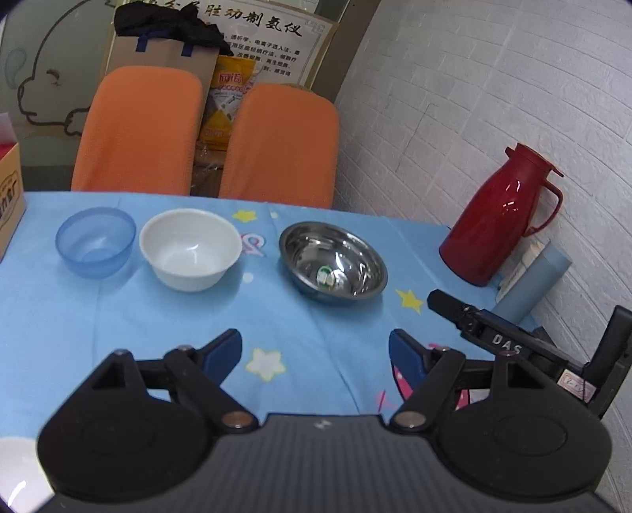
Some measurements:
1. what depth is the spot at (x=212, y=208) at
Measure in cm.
41.9 centimeters
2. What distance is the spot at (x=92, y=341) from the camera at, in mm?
199 millimeters
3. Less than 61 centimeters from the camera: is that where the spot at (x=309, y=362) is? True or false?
true
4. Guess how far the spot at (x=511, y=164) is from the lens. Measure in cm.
44.8 centimeters
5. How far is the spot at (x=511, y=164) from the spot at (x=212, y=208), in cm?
52.7 centimeters
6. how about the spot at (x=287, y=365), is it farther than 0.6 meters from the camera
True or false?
false
